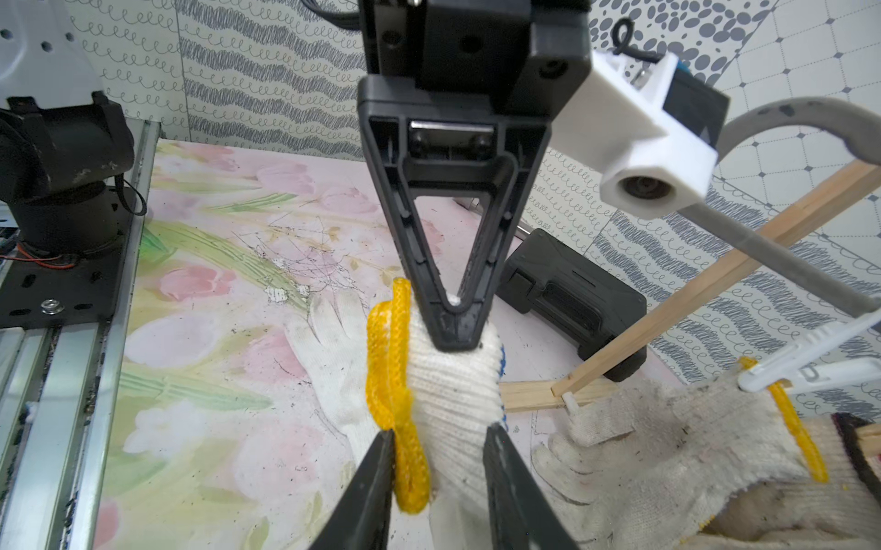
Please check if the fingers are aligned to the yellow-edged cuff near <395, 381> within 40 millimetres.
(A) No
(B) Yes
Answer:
(B)
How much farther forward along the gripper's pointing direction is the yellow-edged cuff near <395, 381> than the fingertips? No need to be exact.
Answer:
8 millimetres
